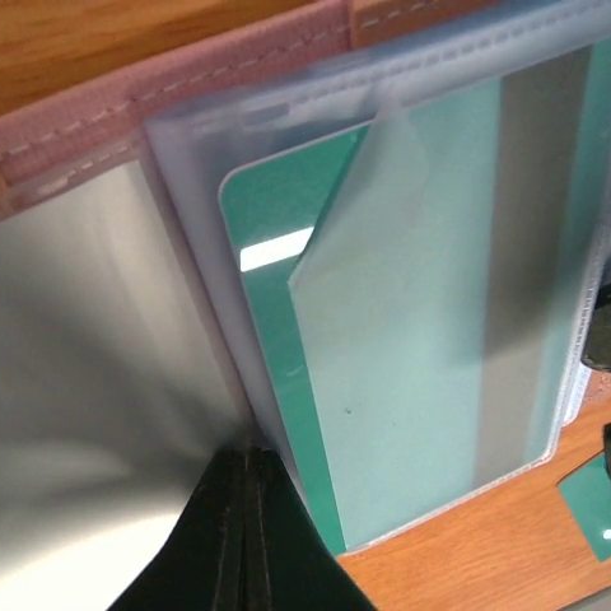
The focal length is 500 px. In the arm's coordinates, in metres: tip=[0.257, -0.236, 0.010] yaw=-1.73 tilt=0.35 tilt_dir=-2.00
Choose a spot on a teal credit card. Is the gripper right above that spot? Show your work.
Teal credit card: at (411, 245)
Spot straight below the gripper: (239, 465)
Error right in the image ≈ 0.020 m
Error up in the image ≈ 0.050 m
Image right, in the arm's axes = (cos(yaw), sin(yaw)) = (cos(-1.73), sin(-1.73)) = (-0.159, -0.987)
Image up, in the arm's axes = (-sin(yaw), cos(yaw)) = (0.987, -0.159)
Move = error right × image right + error up × image up = 0.020 × (-0.159, -0.987) + 0.050 × (0.987, -0.159) = (0.046, -0.028) m
New position = tip + move = (0.257, -0.236) + (0.046, -0.028) = (0.303, -0.264) m
Length of the move = √(0.046² + (-0.028)²) = 0.054 m
Lined up (within 0.02 m)? 0.054 ≥ 0.02, so no
